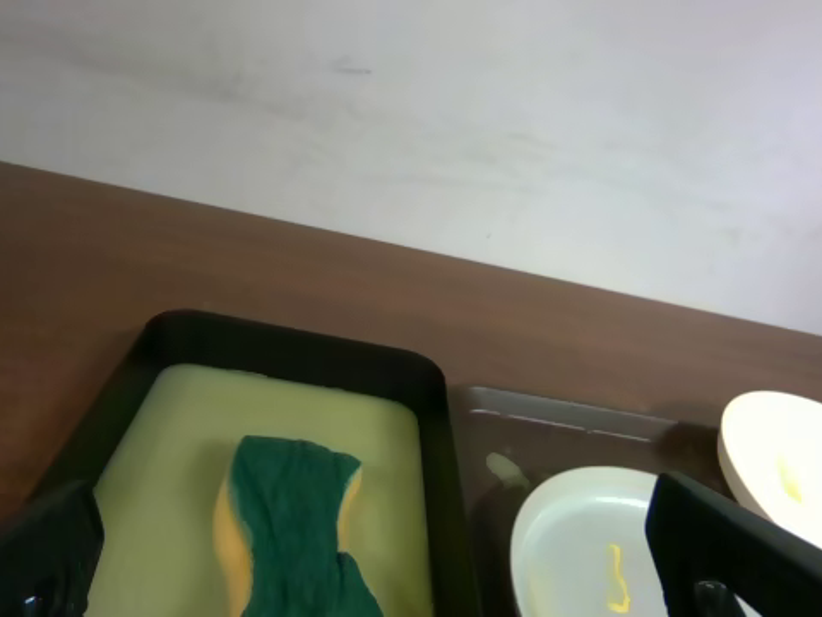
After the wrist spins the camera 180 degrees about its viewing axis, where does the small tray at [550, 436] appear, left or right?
Left.
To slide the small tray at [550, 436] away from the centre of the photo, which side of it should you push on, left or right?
Left.
